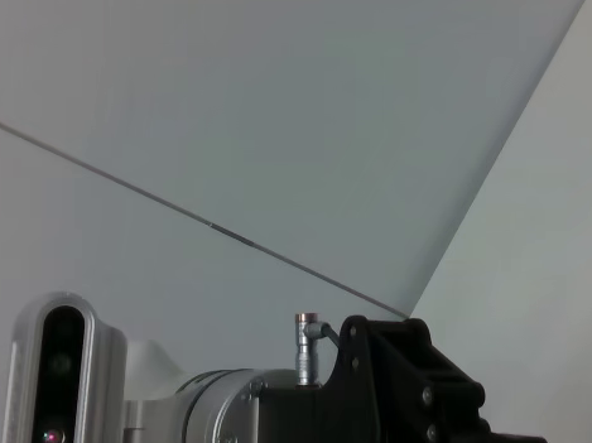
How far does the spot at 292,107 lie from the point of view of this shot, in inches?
27.4 inches

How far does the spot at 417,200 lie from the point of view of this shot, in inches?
29.0 inches

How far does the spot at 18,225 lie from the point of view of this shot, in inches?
26.2 inches

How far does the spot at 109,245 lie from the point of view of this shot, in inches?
27.0 inches

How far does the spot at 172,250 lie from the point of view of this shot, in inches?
27.5 inches

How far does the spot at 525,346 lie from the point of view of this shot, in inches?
21.9 inches

